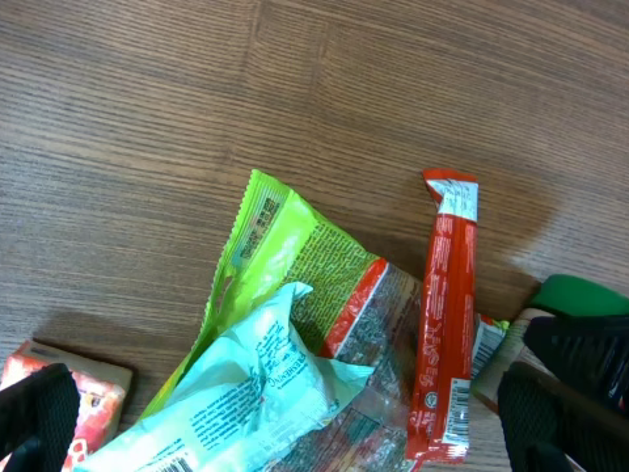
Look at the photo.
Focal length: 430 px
Question: For a robot that picked up the green lid, which way would it carry it to reach the barcode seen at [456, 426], left or right in the frame?
Answer: left

Question: Compared with the barcode, is the green lid down or up in the picture?
Answer: up

